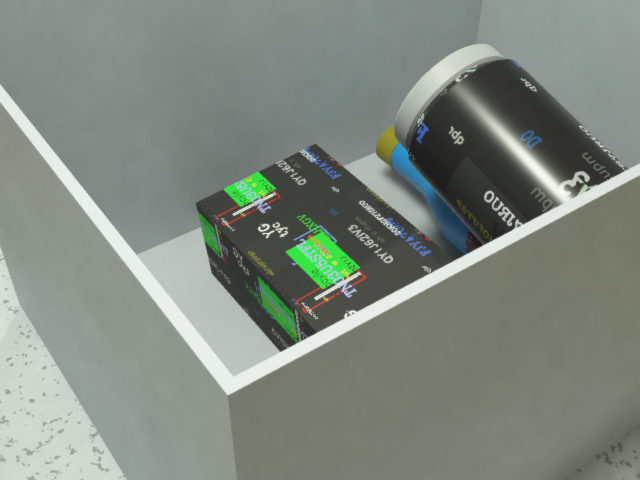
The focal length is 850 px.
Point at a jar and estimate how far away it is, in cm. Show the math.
Position in the image: (497, 142)
Edges: (442, 197), (553, 97)
Size in pixels = sqrt((553 - 442)^2 + (197 - 97)^2) = 149 px
Physical size ≈ 8.2 cm
Distance from the camera = focal length * physical size / size in pixels = 850 * 8.2 / 149 = 46.8 cm
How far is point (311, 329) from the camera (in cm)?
45.9
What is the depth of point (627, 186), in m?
0.31
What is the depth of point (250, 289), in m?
0.52
